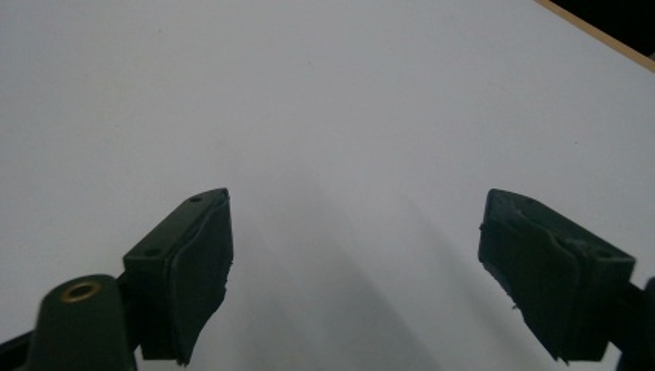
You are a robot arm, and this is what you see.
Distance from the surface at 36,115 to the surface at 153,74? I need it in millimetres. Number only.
54
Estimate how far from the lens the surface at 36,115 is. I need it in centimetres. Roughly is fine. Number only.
15
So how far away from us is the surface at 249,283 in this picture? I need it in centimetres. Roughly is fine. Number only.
12
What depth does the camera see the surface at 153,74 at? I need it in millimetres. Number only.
174
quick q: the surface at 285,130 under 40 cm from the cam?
yep
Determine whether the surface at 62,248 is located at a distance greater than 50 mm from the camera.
yep
